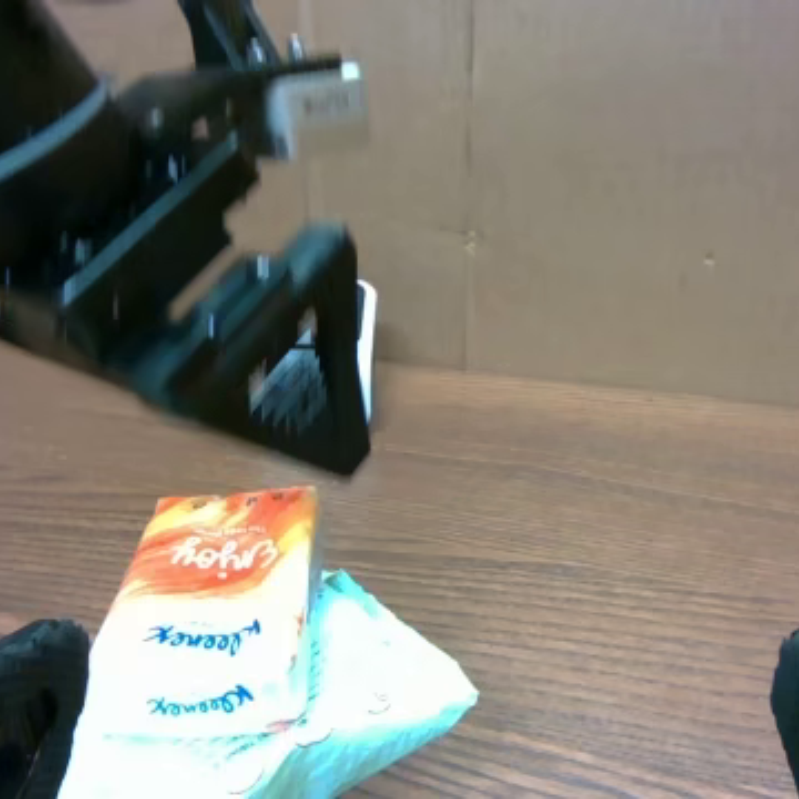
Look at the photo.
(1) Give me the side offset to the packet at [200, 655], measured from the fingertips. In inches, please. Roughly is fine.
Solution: Maybe 2 in left.
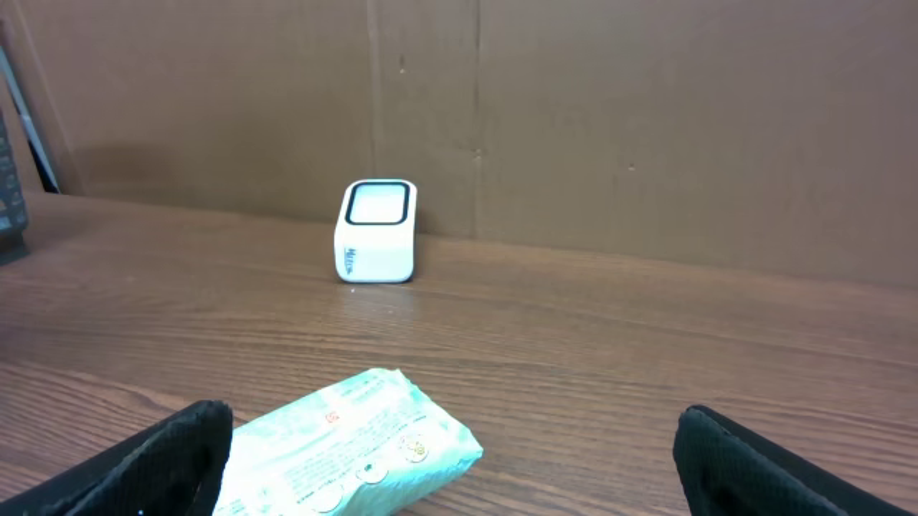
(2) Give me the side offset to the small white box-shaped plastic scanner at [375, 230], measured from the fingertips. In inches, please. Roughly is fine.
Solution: Maybe 4 in left.
